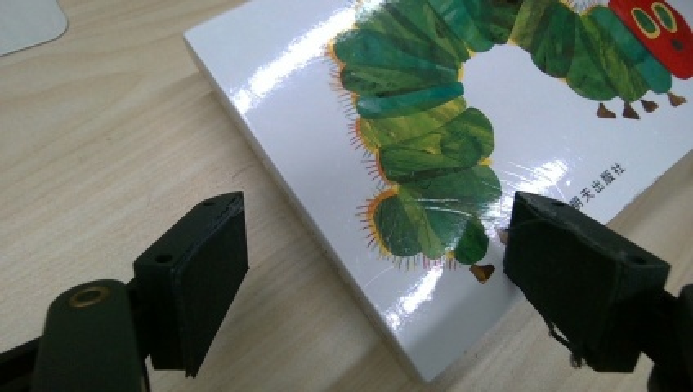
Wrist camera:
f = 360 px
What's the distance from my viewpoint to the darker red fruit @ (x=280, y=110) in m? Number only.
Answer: not in this picture
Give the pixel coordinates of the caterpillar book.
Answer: (x=458, y=123)
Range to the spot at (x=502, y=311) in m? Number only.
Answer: 0.088
